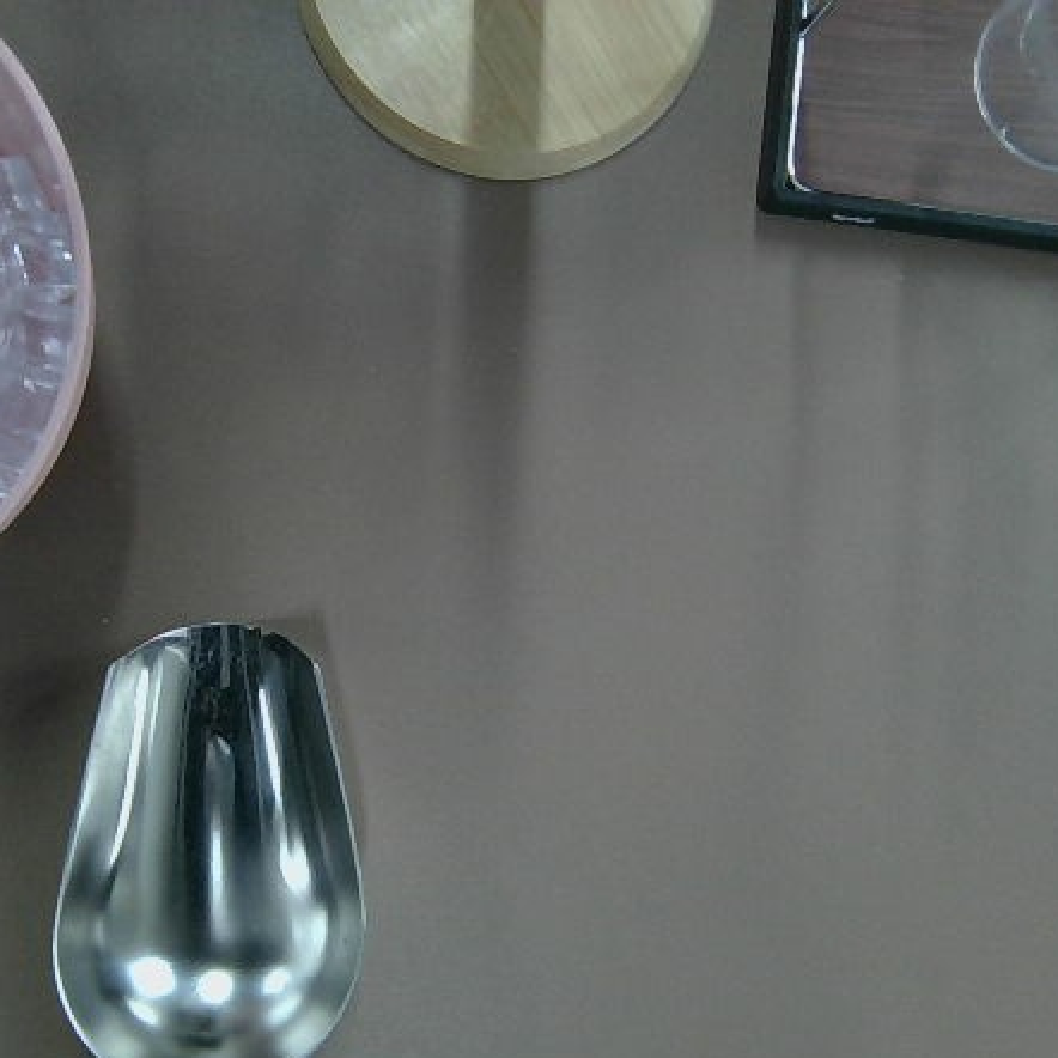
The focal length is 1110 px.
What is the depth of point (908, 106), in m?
0.41
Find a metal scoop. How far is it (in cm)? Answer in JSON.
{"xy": [209, 922], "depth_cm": 35.6}
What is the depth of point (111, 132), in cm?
38.2
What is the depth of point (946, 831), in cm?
41.5
